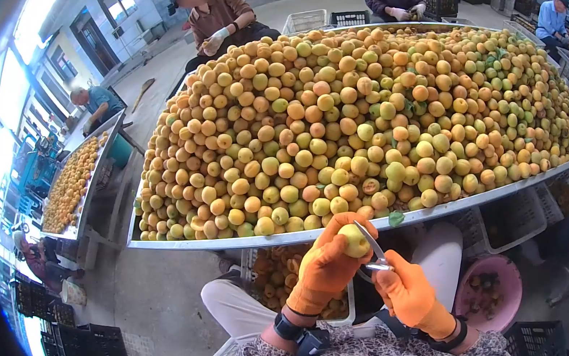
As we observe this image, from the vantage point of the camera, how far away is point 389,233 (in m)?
0.730

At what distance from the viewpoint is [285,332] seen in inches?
11.22

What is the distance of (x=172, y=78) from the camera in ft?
7.082

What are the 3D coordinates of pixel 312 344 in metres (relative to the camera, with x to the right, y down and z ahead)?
(0.030, 0.242, 0.253)

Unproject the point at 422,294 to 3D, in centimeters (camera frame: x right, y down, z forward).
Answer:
(15.7, 14.1, 19.8)

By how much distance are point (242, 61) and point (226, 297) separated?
2.119ft

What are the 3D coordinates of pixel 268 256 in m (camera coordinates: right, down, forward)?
(-0.063, 0.279, 0.764)

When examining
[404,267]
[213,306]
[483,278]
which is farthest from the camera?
[483,278]

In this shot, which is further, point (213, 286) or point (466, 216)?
point (466, 216)

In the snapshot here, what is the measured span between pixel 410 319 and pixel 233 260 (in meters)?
0.838

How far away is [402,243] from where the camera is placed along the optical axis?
690mm

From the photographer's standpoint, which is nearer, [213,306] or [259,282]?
[213,306]

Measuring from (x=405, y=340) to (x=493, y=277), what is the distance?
67.6 cm

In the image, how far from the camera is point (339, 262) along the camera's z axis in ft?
0.923

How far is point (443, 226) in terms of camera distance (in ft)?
1.533

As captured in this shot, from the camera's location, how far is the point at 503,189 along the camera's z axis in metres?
0.348

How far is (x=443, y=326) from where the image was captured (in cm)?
18.2

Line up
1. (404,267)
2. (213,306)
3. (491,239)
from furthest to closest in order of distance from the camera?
(491,239) > (213,306) > (404,267)

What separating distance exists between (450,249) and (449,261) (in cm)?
3.1

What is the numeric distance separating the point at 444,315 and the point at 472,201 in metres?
0.331

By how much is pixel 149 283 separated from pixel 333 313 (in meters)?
1.032

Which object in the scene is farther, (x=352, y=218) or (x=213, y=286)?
(x=213, y=286)

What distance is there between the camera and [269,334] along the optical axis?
0.300 metres
